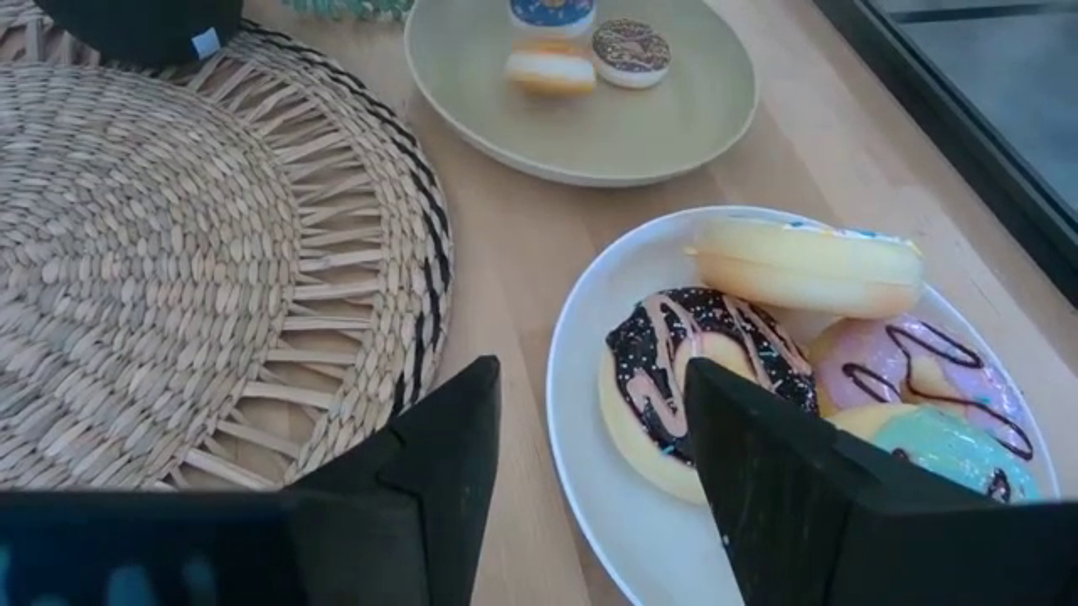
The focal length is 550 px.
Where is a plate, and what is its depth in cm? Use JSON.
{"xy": [652, 536], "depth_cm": 18.9}
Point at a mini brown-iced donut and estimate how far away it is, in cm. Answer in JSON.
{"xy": [691, 322], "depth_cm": 20.9}
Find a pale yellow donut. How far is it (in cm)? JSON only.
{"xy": [844, 271], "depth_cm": 18.5}
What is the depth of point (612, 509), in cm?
19.0
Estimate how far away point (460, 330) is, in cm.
23.0
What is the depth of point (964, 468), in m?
0.155
